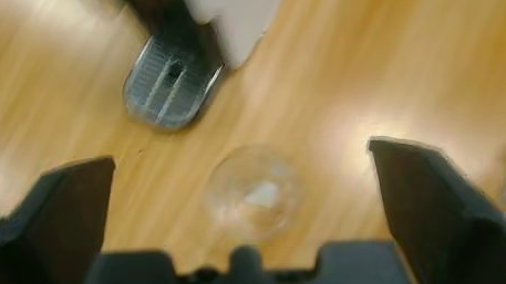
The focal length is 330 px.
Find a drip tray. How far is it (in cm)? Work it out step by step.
Position in the image: (172, 81)
Endpoints: (135, 65), (206, 102)
Span in the image = sqrt((206 - 135)^2 + (102 - 65)^2) = 80 px
Physical span: about 8.4 cm
Distance = focal length * physical span / span in the image = 330 * 8.4 / 80 = 34.6 cm
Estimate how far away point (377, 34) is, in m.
0.337
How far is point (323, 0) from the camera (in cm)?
35.0
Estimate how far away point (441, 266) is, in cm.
8.1
